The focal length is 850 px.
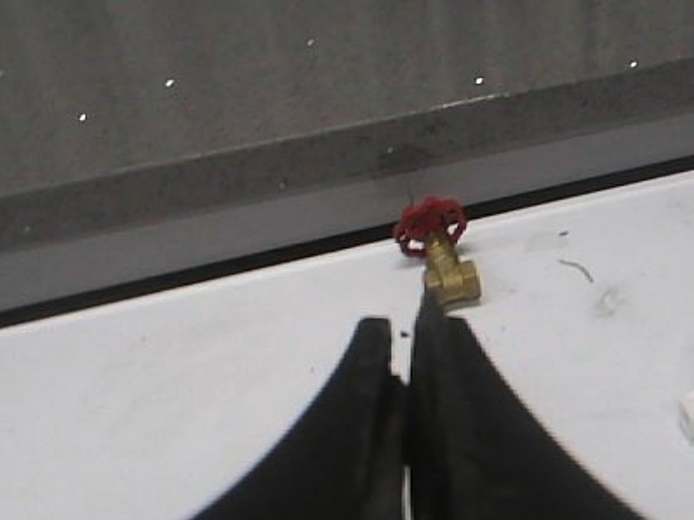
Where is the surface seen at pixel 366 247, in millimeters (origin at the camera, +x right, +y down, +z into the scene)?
(14, -9, 626)

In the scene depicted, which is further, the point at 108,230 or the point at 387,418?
the point at 108,230

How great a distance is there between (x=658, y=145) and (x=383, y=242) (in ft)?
0.729

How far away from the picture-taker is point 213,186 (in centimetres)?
59.0

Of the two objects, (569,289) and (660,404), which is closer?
(660,404)

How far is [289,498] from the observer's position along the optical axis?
79 millimetres

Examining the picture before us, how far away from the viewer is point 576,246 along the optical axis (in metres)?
0.583

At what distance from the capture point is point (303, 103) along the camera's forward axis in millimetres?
624

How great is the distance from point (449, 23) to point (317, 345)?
13.28 inches

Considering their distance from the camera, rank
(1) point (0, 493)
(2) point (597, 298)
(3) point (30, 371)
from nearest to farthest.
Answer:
1. (1) point (0, 493)
2. (2) point (597, 298)
3. (3) point (30, 371)

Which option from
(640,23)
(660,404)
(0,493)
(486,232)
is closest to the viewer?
(660,404)

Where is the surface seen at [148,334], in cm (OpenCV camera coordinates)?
(-12.9, 4.8, 58.1)

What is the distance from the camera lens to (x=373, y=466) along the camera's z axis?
0.087m

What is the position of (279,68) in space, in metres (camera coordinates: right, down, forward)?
(-0.056, -0.157, 0.696)

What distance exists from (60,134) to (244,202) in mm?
154

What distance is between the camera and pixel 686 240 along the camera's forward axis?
0.566m

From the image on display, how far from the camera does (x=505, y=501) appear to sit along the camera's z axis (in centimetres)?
7.6

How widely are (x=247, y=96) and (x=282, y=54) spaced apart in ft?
0.290

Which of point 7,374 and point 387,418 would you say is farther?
point 7,374

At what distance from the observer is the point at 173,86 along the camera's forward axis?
698 millimetres

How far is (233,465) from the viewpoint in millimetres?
470

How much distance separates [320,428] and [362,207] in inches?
20.83

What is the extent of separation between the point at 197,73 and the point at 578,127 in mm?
318
